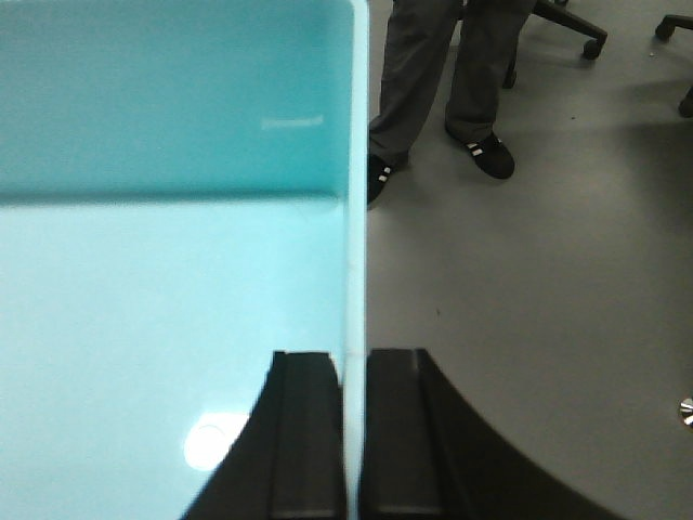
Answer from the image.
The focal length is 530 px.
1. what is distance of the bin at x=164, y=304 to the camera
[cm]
The camera is 20.8 cm from the bin at x=164, y=304.
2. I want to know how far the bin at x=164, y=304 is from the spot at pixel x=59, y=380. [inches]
Just about 1.7 in.
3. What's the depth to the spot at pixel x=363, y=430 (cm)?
8.5 cm from the camera.
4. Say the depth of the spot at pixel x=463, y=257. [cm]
Its depth is about 141.1 cm.
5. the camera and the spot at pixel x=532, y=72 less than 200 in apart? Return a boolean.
True
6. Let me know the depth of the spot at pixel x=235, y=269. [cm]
21.4 cm.
